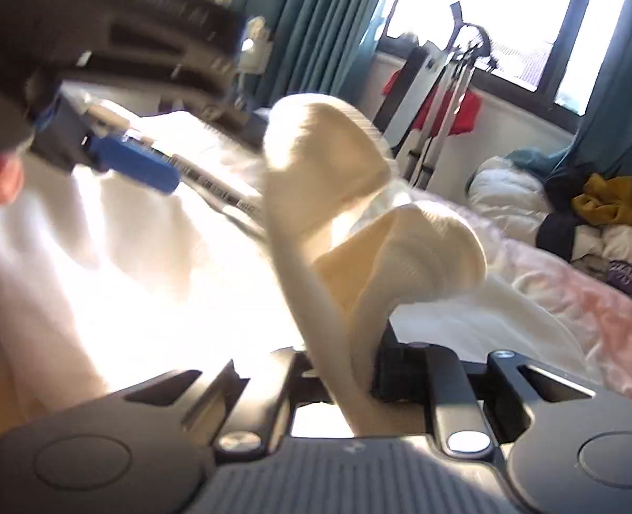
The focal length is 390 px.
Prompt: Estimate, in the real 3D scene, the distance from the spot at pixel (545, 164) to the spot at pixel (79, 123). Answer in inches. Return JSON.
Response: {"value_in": 56.1}

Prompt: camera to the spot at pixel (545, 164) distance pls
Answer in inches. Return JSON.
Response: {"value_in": 47.7}

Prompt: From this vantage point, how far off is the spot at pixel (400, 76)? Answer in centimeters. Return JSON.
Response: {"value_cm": 89.5}

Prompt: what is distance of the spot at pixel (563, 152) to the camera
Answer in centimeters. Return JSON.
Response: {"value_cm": 123.1}

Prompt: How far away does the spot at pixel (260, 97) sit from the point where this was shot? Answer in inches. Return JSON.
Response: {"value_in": 74.0}

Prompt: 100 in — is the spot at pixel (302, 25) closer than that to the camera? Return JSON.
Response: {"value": true}

